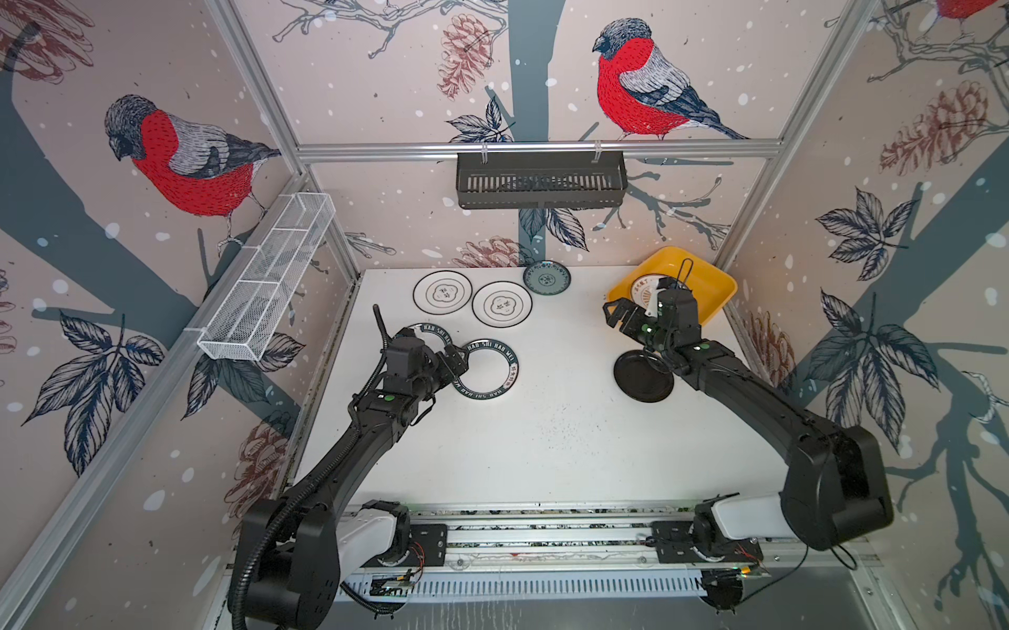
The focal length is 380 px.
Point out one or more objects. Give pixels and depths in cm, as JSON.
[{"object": "black round plate", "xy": [640, 374], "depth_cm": 96.8}, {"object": "white plate black rings", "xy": [435, 292], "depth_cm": 117.1}, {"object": "black hanging wire basket", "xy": [485, 180], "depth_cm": 95.2}, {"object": "small teal patterned plate", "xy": [543, 277], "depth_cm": 121.2}]
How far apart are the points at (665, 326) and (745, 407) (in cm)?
19.0
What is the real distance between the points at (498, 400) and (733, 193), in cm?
85.6
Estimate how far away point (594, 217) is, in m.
1.13
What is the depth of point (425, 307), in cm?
113.0
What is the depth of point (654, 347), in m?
0.73
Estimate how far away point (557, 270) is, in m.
1.23
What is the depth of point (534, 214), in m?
1.12
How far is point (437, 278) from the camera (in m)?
1.20
